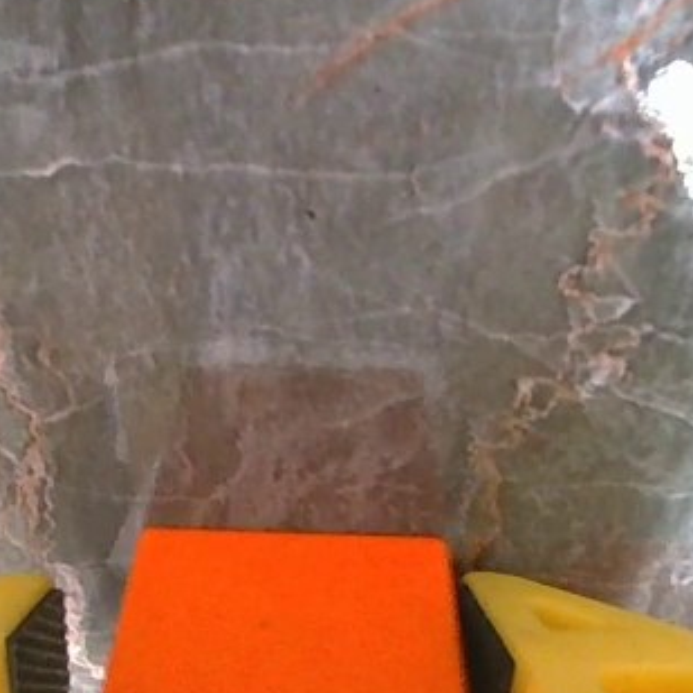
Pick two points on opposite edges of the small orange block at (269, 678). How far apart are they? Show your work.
Real size ≈ 3.1 cm
Edges: (108, 678), (465, 678)
Size in the image = 465 − 108 = 357 px
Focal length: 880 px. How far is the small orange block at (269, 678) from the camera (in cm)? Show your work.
Distance = focal length × real size ÷ size in the image = 880 × 3.1 ÷ 357 = 7.6 cm
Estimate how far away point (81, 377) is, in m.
0.082
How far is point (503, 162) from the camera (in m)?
0.068
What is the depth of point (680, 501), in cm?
8.4
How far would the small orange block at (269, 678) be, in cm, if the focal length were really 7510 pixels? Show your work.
Distance = focal length × real size ÷ size in the image = 7510 × 3.1 ÷ 357 = 65.2 cm
